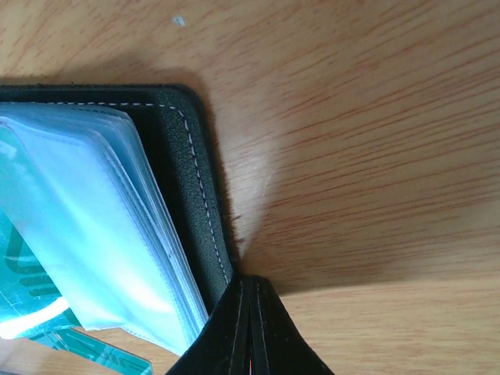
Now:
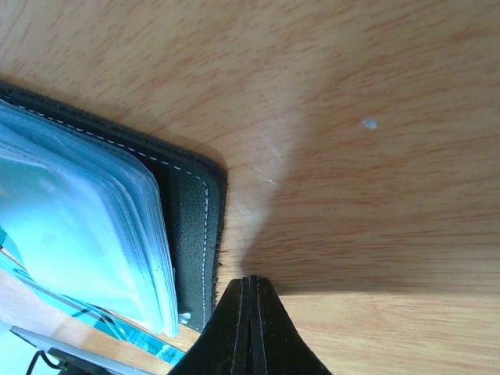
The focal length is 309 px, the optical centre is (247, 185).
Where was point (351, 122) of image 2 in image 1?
[165, 22]
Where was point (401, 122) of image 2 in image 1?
[202, 14]
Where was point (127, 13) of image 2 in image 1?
out of view
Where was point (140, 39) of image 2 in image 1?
out of view
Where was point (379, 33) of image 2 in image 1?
out of view
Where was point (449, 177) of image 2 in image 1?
[257, 68]
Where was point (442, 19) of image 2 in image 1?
out of view
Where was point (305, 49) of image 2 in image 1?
out of view
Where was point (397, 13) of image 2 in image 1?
out of view
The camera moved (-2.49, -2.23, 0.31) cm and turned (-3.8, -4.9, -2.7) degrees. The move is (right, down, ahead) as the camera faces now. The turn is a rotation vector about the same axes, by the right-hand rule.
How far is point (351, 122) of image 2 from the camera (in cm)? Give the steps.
Same point in image 1: (165, 22)
Lens distortion: small
Without the rotation = (165, 22) rotated by (3.8, 4.9, 2.7) degrees = (198, -5)
Parallax in x = 198 − 351 = -153 px
Pixels from centre = 198 − 247 = -49 px
Depth = (focal length × move right − pixels from centre × move ahead) ÷ parallax = (309 × (-2.49) − (-49) × 0.31) ÷ (-153) = (-769.41 − (-15.19)) ÷ (-153) = -754.22 ÷ (-153) = 4.9 cm
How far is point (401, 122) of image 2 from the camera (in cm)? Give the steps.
Same point in image 1: (202, 14)
Lens distortion: small
Without the rotation = (202, 14) rotated by (3.8, 4.9, 2.7) degrees = (236, -14)
Parallax in x = 236 − 401 = -165 px
Pixels from centre = 236 − 247 = -11 px
Depth = (focal length × move right − pixels from centre × move ahead) ÷ parallax = (309 × (-2.49) − (-11) × 0.31) ÷ (-165) = (-769.41 − (-3.41)) ÷ (-165) = -766 ÷ (-165) = 4.6 cm
